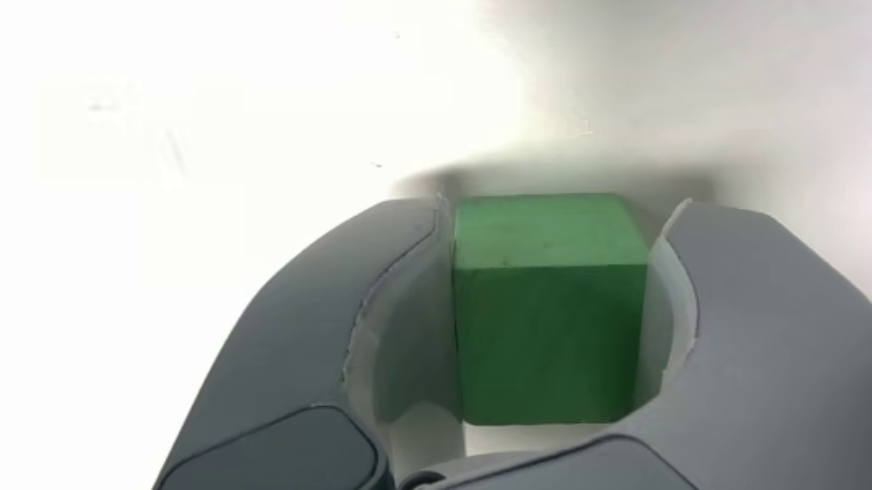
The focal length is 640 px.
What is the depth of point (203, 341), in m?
0.18
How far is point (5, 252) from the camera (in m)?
0.17
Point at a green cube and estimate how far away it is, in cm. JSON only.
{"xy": [551, 268], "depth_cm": 11.8}
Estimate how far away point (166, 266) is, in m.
0.17
